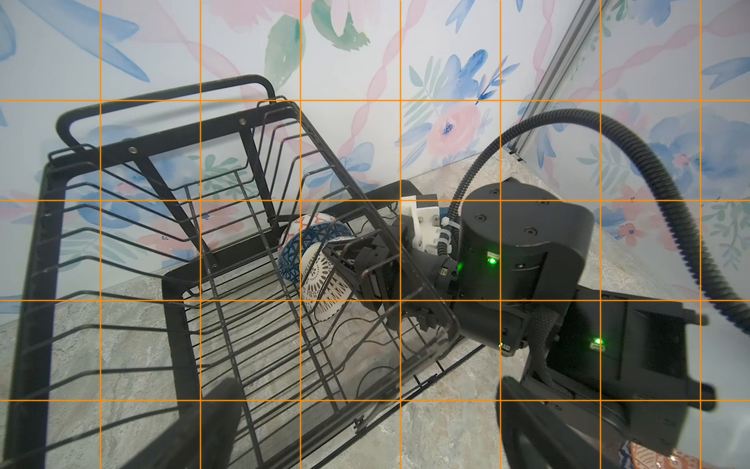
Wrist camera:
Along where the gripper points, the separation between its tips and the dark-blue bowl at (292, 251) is 0.25 m.
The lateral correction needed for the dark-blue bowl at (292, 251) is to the left.
